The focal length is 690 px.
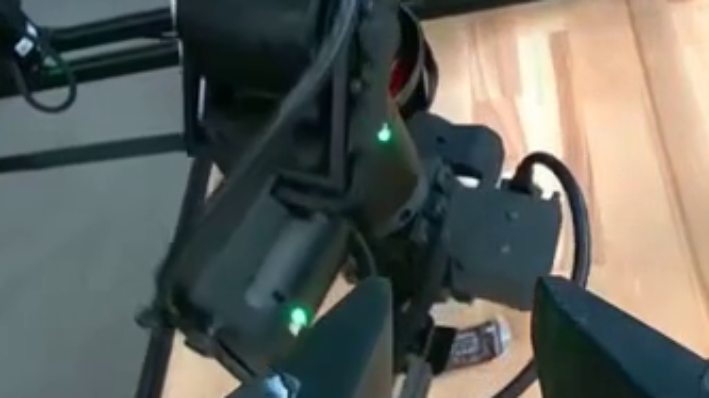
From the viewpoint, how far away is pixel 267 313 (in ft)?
0.818

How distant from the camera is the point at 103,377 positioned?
5.103 ft

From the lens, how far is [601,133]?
1.696 feet

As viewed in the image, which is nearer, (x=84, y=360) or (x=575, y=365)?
(x=575, y=365)

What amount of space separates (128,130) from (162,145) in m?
0.147

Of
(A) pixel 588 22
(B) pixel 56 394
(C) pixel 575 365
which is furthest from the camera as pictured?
(B) pixel 56 394

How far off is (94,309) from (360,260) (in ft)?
4.989

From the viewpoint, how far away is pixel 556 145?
523 millimetres

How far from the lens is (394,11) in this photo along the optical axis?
250mm

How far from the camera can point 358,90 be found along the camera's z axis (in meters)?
0.242

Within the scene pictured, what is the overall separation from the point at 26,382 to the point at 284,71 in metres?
1.609

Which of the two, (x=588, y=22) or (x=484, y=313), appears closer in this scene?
(x=484, y=313)

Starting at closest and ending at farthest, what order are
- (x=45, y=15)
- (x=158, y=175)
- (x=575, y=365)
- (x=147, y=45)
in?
(x=575, y=365)
(x=147, y=45)
(x=158, y=175)
(x=45, y=15)

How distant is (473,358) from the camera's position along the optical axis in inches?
17.28

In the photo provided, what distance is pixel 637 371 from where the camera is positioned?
7.1 cm

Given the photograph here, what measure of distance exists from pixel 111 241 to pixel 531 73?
1.443 metres

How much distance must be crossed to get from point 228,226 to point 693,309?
313mm

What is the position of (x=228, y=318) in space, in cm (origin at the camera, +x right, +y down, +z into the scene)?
(-4.3, 4.1, 24.5)

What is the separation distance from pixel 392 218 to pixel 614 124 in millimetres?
297

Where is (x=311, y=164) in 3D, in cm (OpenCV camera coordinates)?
(-1.5, -1.2, 25.4)

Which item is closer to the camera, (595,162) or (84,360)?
(595,162)

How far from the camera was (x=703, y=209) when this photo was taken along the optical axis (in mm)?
455

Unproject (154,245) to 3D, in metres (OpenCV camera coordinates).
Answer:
(-0.483, 0.114, 1.735)
